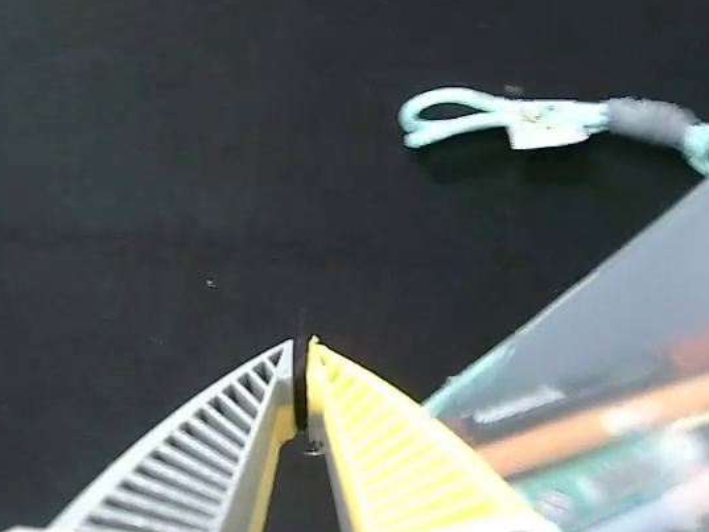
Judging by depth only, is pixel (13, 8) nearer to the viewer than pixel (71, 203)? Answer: no
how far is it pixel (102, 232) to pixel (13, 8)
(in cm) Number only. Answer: 17.0
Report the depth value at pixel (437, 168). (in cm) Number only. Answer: 26.6
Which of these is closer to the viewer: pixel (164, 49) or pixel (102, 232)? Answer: pixel (102, 232)
